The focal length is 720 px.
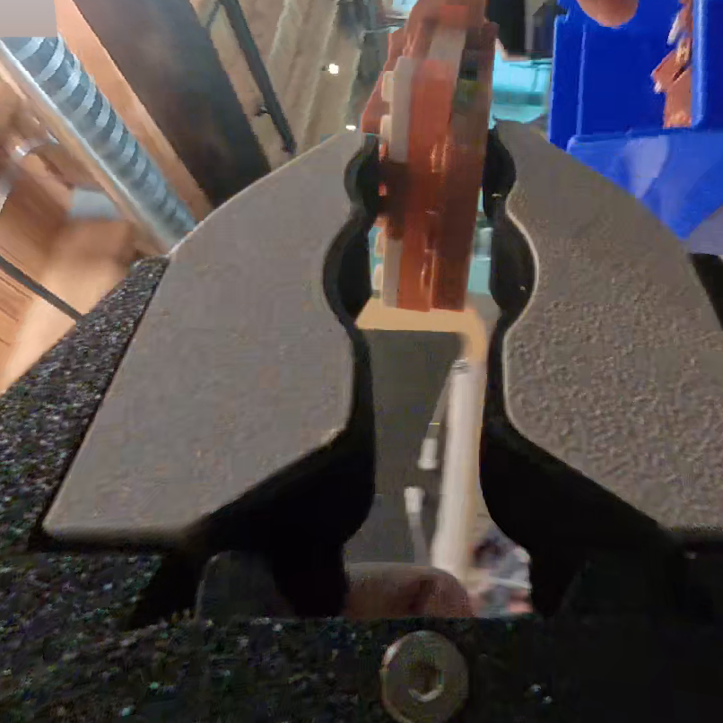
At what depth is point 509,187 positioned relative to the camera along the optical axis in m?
0.11

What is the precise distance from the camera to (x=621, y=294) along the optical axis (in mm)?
86

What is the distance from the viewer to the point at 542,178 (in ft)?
0.34

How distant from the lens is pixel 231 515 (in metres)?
0.07

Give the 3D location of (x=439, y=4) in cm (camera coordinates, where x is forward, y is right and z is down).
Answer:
(12.7, 1.5, -6.9)

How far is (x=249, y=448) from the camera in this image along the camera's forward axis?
0.248 ft

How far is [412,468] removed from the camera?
690 millimetres

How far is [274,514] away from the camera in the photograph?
73mm

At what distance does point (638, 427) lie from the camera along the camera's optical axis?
73 millimetres

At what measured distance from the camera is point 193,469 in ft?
0.24
